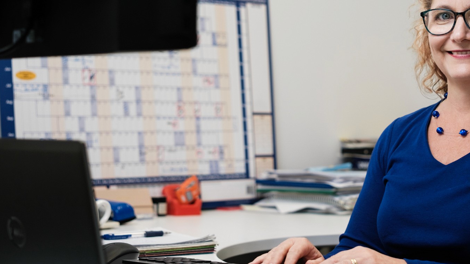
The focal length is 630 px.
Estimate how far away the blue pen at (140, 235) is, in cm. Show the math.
Opposite edges: (101, 237), (169, 232)
Real size parallel to the image plane ≈ 14.9 cm
Apparent size = √((169 - 101)² + (237 - 232)²) = 68 px
Depth = focal length · real size / apparent size = 630 · 14.9 / 68 = 138.0 cm
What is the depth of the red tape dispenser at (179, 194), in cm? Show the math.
Opposite edges: (192, 175), (192, 215)
Real size parallel to the image plane ≈ 12.7 cm
Apparent size = 215 - 175 = 40 px
Depth = focal length · real size / apparent size = 630 · 12.7 / 40 = 200.0 cm
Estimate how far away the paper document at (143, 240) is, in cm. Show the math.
Opposite edges: (102, 240), (197, 237)
Real size parallel to the image plane ≈ 20.1 cm
Apparent size = √((197 - 102)² + (240 - 237)²) = 95 px
Depth = focal length · real size / apparent size = 630 · 20.1 / 95 = 133.3 cm
